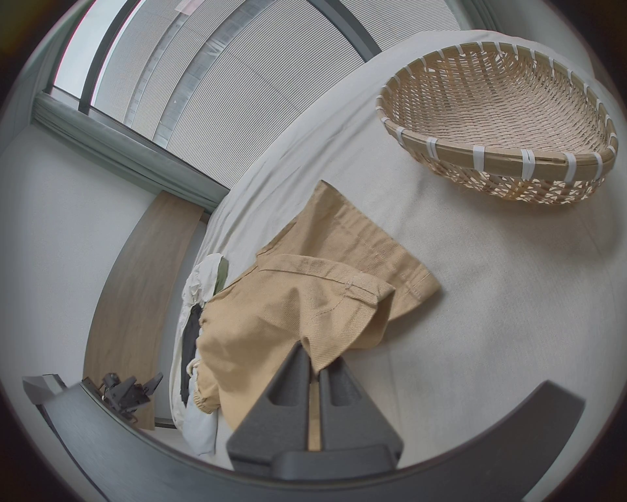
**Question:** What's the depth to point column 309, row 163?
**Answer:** Roughly 37.9cm.

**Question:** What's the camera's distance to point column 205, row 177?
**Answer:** Maybe 107.3cm.

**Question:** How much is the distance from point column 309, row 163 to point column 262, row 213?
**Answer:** My estimate is 18.3cm.

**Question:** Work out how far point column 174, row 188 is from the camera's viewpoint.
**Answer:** Approximately 101.2cm.

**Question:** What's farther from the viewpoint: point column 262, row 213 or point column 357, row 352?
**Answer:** Point column 262, row 213 is more distant.

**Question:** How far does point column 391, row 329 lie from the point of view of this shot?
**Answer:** Roughly 13.6cm from the viewpoint.

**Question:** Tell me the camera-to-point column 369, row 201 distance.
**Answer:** Its depth is about 21.0cm.

